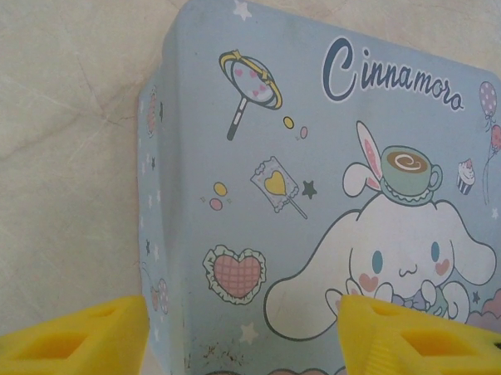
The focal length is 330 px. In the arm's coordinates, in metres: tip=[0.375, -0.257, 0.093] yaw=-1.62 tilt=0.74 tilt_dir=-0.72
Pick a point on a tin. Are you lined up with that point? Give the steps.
Tin: pixel (312, 180)
Where the gripper would land, going straight down: (243, 312)
Offset right in the image: about 0.023 m
Offset up in the image: about 0.039 m
Image right, in the arm's axes = (cos(yaw), sin(yaw)) = (cos(-1.62), sin(-1.62)) = (-0.049, -0.999)
Image up, in the arm's axes = (-sin(yaw), cos(yaw)) = (0.999, -0.049)
Move = offset right * image right + offset up * image up = 0.023 * (-0.049, -0.999) + 0.039 * (0.999, -0.049) = (0.038, -0.025) m
Target = tip + move = (0.375, -0.257) + (0.038, -0.025) = (0.413, -0.282) m
Distance to move = sqrt(0.038^2 + (-0.025)^2) = 0.045 m
Lined up (within 0.02 m)? 0.045 >= 0.02, so no
